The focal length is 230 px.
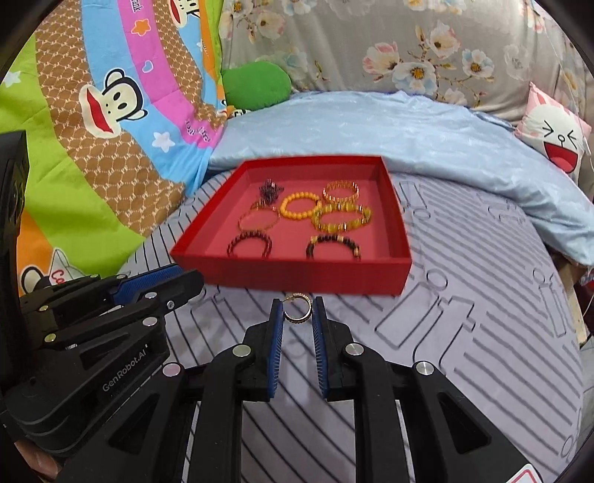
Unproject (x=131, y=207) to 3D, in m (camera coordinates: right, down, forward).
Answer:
(-0.333, -0.086, 0.368)

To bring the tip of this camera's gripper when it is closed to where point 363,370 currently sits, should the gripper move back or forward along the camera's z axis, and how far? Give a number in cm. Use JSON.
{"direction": "back", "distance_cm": 6.5}

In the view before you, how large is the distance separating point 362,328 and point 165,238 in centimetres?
31.4

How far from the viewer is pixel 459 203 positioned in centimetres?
29.9

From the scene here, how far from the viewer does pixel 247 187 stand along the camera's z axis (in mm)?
402

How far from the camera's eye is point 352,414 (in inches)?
5.41

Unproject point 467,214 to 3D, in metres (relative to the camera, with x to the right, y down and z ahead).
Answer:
(0.257, -0.054, 0.276)

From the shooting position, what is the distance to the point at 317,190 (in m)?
0.36

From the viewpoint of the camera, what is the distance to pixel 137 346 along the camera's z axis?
0.07m

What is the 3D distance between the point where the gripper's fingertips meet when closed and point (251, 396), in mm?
69

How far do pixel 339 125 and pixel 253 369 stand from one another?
0.60 meters

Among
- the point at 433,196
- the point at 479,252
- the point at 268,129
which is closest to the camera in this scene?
the point at 479,252

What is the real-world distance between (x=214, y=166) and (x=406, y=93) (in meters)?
0.96

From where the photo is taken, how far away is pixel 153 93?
416mm

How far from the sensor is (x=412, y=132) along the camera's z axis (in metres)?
0.46

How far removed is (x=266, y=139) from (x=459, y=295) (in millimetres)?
486

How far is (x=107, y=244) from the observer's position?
1.014 ft

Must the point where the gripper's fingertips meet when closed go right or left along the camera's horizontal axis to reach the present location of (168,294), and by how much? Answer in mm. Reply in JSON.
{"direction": "left", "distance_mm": 73}

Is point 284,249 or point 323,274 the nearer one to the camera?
point 323,274

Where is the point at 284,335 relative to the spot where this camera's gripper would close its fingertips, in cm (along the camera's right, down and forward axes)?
(-1.3, 3.9, 6.5)

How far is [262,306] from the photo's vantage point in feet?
0.72

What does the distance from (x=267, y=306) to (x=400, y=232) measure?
5.89 inches

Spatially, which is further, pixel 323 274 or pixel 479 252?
pixel 479 252

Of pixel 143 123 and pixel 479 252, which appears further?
pixel 143 123

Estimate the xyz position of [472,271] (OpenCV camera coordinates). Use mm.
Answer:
(199, 25, 207)

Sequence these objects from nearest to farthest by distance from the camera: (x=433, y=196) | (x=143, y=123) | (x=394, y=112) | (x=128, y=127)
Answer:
(x=433, y=196)
(x=128, y=127)
(x=143, y=123)
(x=394, y=112)

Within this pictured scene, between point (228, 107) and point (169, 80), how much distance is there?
0.35 m
